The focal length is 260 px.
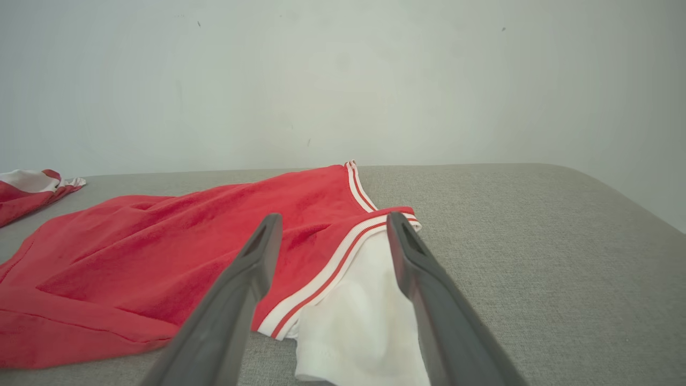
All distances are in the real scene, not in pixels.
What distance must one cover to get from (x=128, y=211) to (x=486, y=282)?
35.5cm

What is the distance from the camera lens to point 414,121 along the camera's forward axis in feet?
1.817

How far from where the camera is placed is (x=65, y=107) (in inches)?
23.74

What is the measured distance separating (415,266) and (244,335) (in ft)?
0.179

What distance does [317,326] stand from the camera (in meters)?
0.169

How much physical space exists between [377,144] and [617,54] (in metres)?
0.476

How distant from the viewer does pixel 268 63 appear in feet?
1.716

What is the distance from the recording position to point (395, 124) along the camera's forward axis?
55.9cm

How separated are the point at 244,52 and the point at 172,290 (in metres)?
0.500

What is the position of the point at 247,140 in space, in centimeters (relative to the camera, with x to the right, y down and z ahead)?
(-22.0, -17.0, 60.5)

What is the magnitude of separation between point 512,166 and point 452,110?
17.9cm

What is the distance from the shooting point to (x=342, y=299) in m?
0.184

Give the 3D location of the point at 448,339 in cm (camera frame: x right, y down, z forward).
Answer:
(2.5, 3.0, 6.2)

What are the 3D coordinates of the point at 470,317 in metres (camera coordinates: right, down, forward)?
(0.032, 0.026, 0.065)

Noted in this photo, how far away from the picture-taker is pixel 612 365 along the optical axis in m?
0.156

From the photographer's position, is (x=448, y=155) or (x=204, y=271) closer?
(x=204, y=271)

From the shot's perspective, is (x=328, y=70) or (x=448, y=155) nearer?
(x=328, y=70)

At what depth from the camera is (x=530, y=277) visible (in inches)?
8.52

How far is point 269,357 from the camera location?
0.179 m

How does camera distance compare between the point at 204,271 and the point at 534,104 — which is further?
the point at 534,104

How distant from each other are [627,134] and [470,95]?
13.82 inches

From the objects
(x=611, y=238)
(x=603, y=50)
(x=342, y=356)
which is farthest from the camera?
(x=603, y=50)

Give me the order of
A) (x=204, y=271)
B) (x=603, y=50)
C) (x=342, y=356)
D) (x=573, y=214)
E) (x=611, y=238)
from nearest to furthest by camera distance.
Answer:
1. (x=342, y=356)
2. (x=204, y=271)
3. (x=611, y=238)
4. (x=573, y=214)
5. (x=603, y=50)
